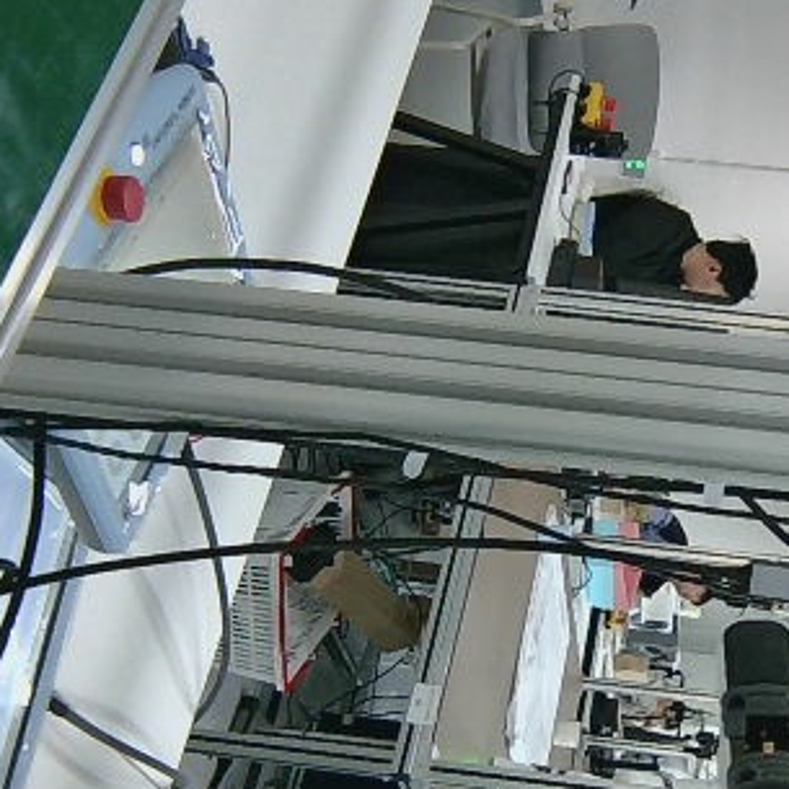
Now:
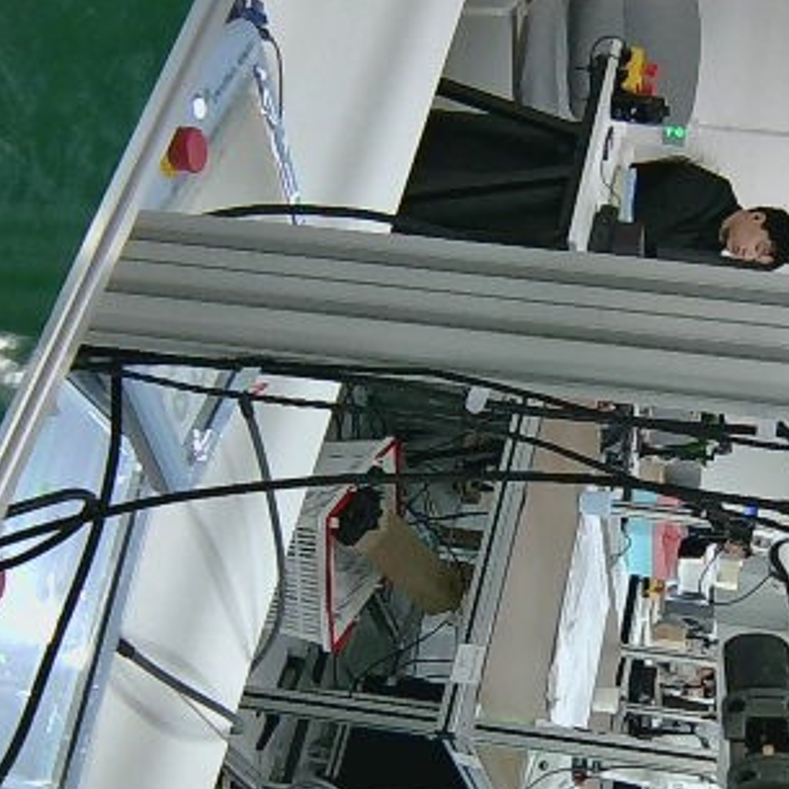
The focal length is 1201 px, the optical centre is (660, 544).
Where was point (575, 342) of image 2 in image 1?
[521, 409]
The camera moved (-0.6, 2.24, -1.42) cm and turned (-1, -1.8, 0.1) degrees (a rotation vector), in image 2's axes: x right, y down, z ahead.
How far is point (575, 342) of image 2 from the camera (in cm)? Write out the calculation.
In image 1: (521, 409)
Lens distortion: small
With the camera's turn undone = (521, 409) rotated by (1, 1.8, -0.1) degrees = (559, 388)
Disparity in y = 388 - 342 = 46 px
Pixels from centre = 388 - 544 = -156 px
Depth = (focal length * move down - pixels from centre * move ahead) / disparity = (1201 * 2.24 - (-156) * (-1.42)) / 46 = (2690.24 - 221.52) / 46 = 2468.72 / 46 = 53.7 cm
